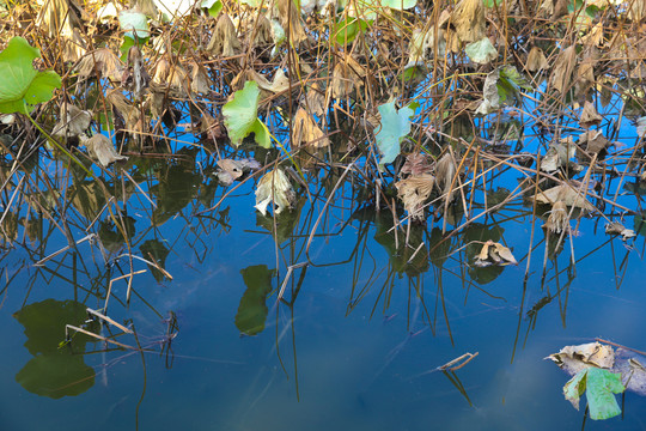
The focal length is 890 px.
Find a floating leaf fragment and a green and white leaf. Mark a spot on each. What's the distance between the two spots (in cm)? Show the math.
Floating leaf fragment: pixel (596, 392), depth ≈ 243.5 cm
Green and white leaf: pixel (392, 131), depth ≈ 331.6 cm
Gap in the image plane ≈ 93.4 cm
Depth gap = 331.6 - 243.5 = 88.1 cm
Total distance = sqrt(gap in the image plane^2 + depth gap^2) = sqrt(93.4^2 + 88.1^2) = 128.4 cm
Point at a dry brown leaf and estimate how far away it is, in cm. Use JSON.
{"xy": [585, 356], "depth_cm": 266.3}
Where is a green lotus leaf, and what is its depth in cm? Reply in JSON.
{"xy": [245, 116], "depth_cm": 340.1}
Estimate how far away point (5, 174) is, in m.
3.994
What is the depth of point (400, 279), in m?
3.148
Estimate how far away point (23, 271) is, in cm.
318.5
